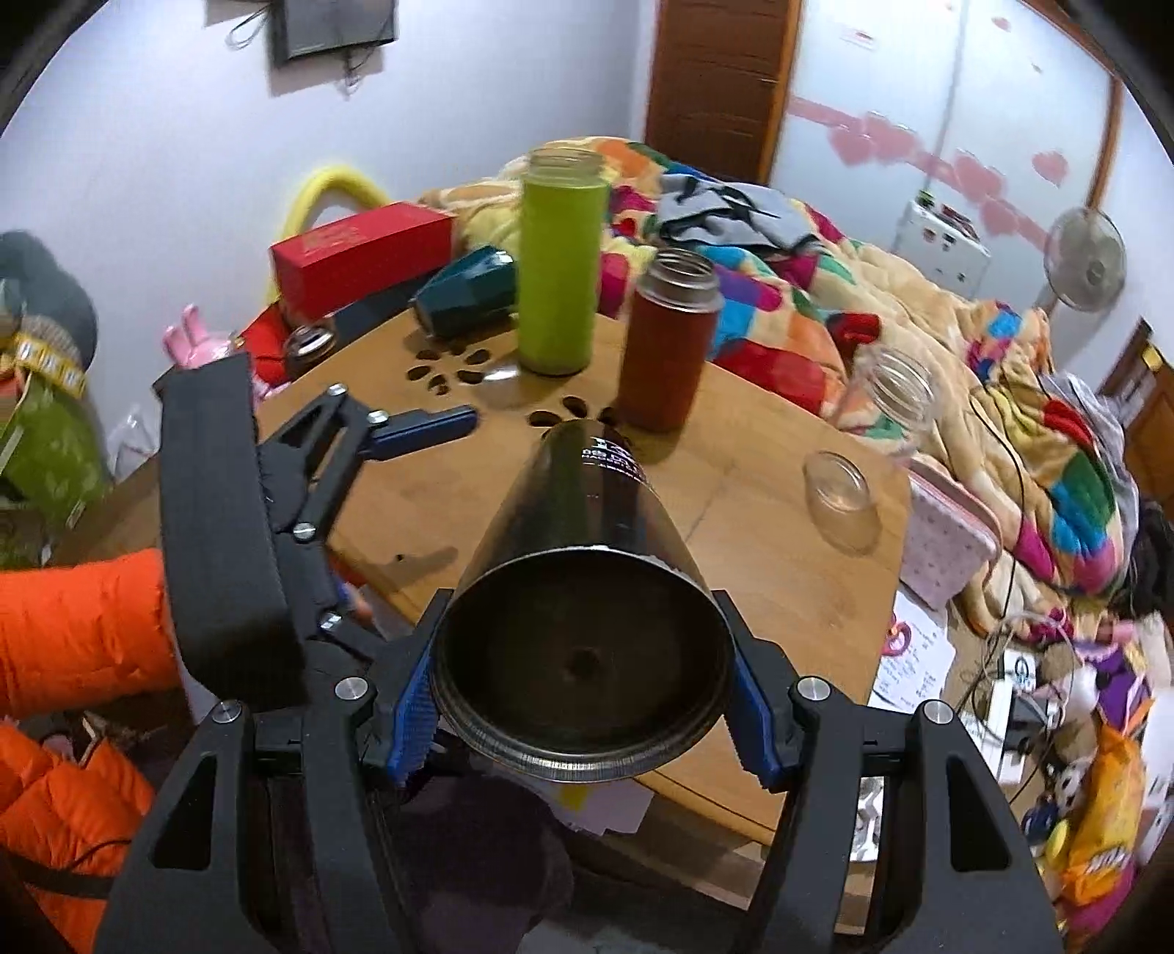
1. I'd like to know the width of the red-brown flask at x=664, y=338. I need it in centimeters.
5.7cm.
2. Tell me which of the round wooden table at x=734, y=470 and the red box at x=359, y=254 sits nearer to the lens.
The round wooden table.
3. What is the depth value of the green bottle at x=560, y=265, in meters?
0.297m.
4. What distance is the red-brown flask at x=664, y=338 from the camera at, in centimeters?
27.6cm.
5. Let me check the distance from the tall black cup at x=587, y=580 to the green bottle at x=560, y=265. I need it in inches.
10.4in.
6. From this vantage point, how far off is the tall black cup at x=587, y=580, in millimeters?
102mm.
